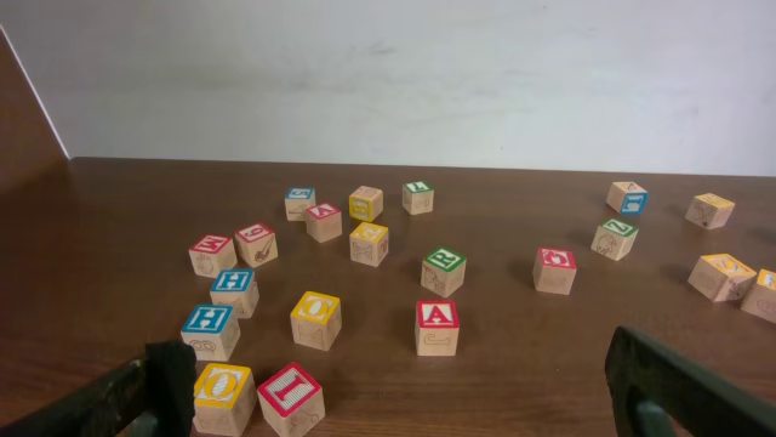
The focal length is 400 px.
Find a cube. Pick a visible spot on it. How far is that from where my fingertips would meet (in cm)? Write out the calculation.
Where the fingertips would meet: pixel (385, 358), depth ~ 9.5 cm
Cube: pixel (438, 327), depth ~ 29.2 cm
Forward = object depth - fingertip depth = 29.2 - 9.5 = 19.7 cm
Right of the fingertips ~ 3.7 cm
Down from the fingertips ~ 4.6 cm
Distance = sqrt(forward**2 + right**2 + down**2) = sqrt(19.7**2 + 3.7**2 + 4.6**2) = 20.6 cm
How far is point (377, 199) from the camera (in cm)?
47.2
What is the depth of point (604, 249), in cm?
42.1
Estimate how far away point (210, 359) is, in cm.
29.6
